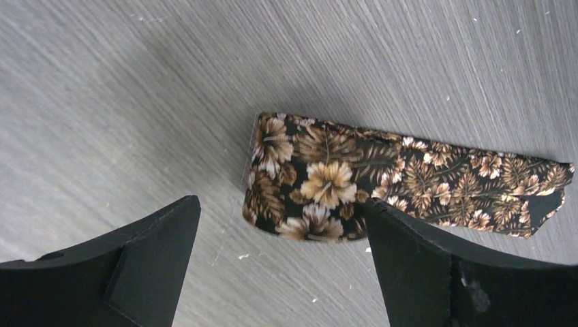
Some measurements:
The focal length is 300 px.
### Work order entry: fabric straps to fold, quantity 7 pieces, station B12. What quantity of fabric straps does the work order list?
The work order lists 7 pieces.

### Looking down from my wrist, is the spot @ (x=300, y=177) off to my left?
no

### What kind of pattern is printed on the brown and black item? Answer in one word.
Floral

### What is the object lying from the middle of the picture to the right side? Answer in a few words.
A folded piece of fabric

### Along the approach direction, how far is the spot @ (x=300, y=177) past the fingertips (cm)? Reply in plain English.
That'd be 1.0 centimeters.

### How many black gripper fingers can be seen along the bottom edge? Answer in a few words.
Two fingers

